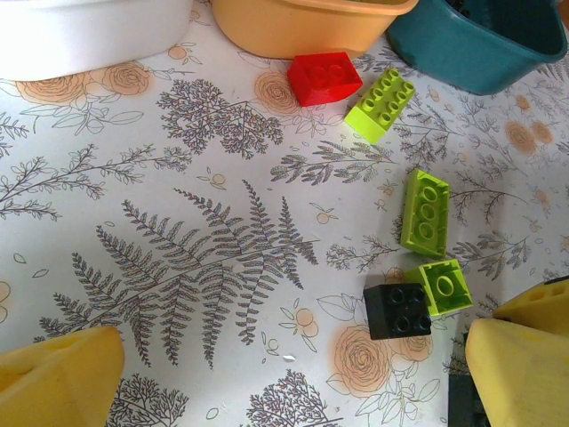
> Would a gripper nudging the lime square brick at pixel (441, 277) straight to the image's closest side edge push it left or right?
Right.
> Would taping a card over the left half of the image leave the dark teal tub at pixel (481, 52) mostly uncovered?
Yes.
